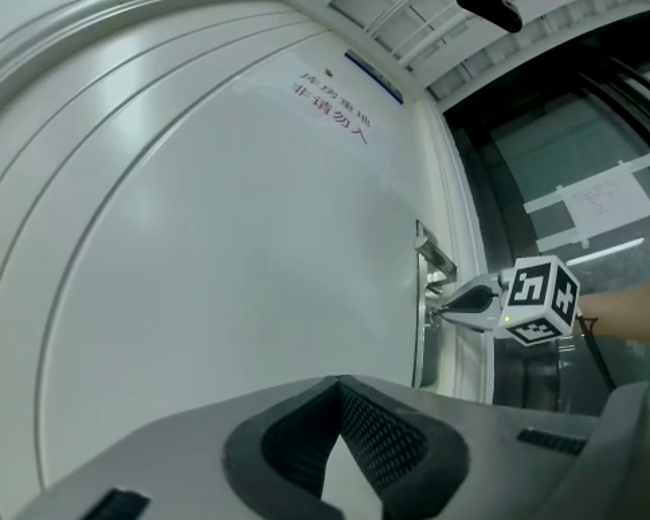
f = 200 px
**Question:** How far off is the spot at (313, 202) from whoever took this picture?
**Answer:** Its depth is about 26.9 centimeters.

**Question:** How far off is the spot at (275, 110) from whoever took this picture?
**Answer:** Its depth is about 28.5 centimeters.

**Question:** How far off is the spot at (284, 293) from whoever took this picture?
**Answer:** Its depth is about 20.9 centimeters.

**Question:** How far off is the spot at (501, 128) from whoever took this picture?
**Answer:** Its depth is about 84.9 centimeters.

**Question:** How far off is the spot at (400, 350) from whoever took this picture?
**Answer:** Its depth is about 27.5 centimeters.

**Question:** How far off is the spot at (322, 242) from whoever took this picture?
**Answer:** Its depth is about 25.7 centimeters.

